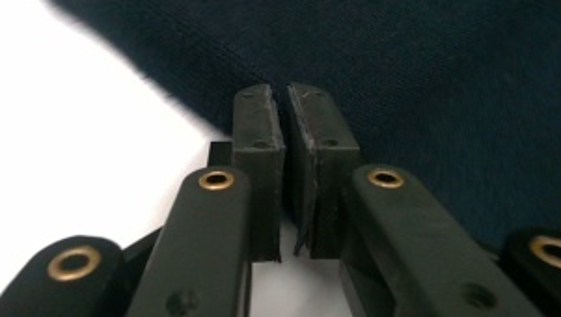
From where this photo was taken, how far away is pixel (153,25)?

5.2 inches

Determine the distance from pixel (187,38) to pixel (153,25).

0.5 inches

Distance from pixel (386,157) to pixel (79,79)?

4.2 inches

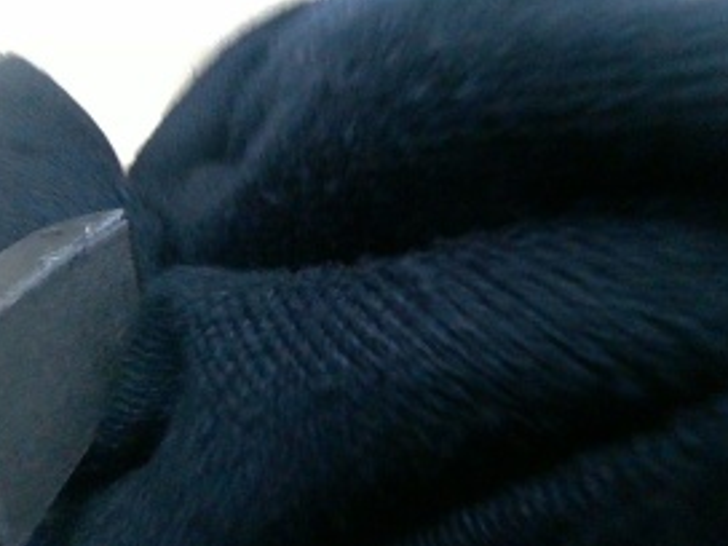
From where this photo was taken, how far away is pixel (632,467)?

2.1 inches

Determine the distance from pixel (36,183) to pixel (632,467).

5.0 inches

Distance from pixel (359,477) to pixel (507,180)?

1.5 inches

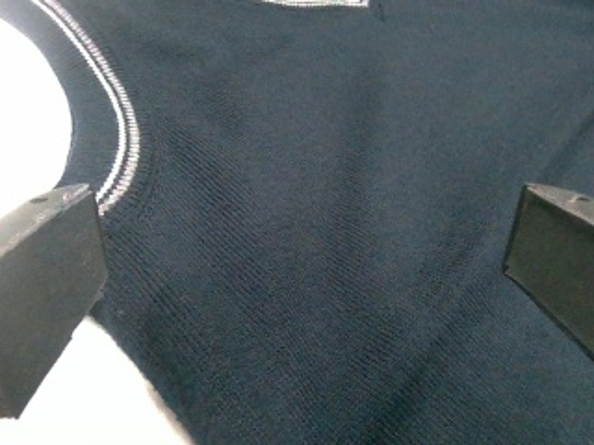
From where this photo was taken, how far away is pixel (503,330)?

5.5 inches

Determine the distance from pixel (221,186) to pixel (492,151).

5.2 inches

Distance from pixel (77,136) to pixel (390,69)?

6.7 inches

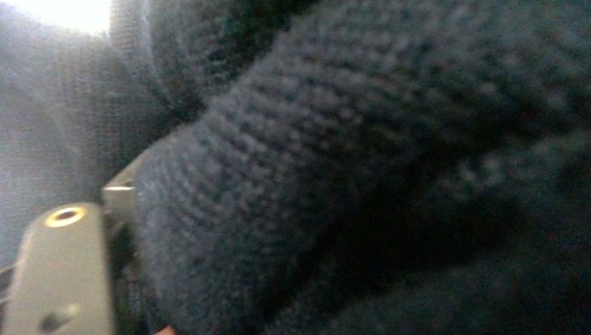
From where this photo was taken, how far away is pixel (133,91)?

4.6 inches

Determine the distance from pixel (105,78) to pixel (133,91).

0.4 inches

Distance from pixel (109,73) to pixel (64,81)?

0.6 inches

